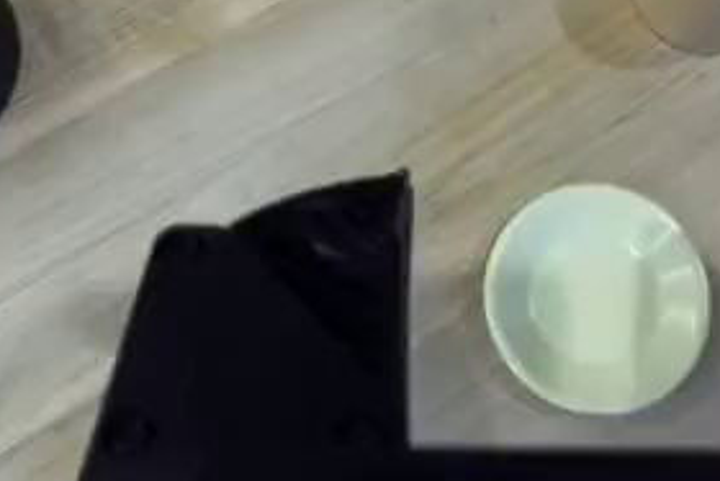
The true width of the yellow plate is 0.08 m.
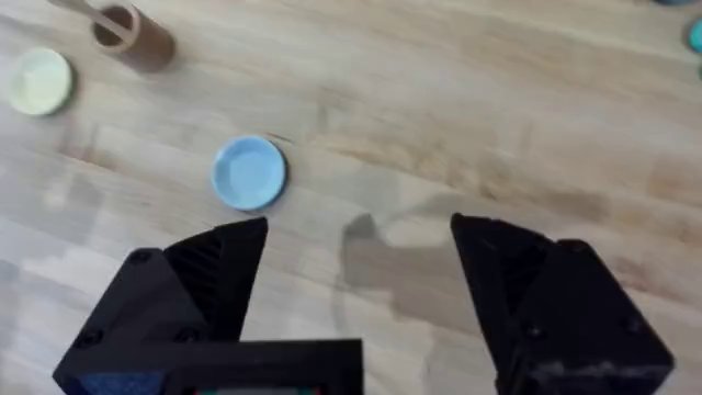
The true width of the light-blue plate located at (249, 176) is 0.08 m.
